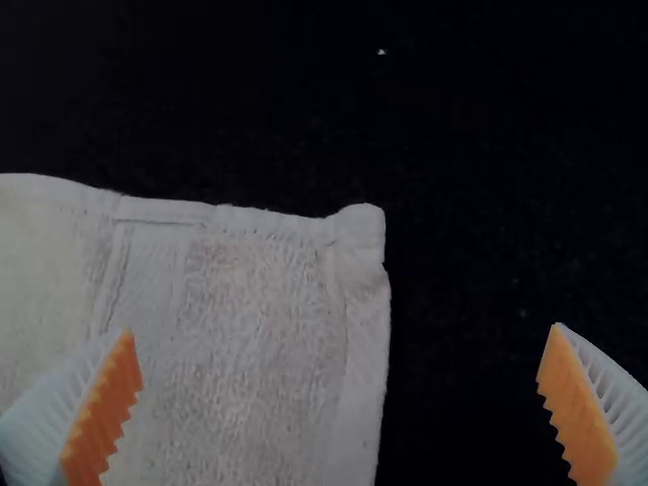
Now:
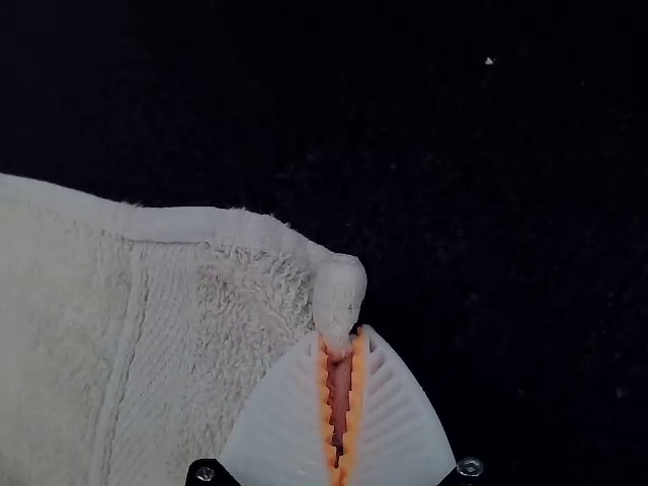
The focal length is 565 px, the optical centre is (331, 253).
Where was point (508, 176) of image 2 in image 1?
[401, 141]
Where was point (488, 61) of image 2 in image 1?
[380, 51]
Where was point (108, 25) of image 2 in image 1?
[63, 53]
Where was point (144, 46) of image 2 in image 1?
[94, 67]
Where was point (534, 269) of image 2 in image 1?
[427, 214]
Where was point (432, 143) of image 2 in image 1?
[335, 121]
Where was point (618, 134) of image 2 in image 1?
[501, 97]
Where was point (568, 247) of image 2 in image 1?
[457, 193]
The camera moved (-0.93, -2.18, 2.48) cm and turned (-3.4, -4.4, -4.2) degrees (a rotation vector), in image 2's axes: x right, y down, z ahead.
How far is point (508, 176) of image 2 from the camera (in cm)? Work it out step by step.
Match in image 1: (401, 141)
Lens distortion: too large to triangulate
Depth by eye ≈ 13.9 cm
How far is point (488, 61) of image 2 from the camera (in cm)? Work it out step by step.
Match in image 1: (380, 51)
Lens distortion: too large to triangulate
Depth by eye ≈ 15.2 cm
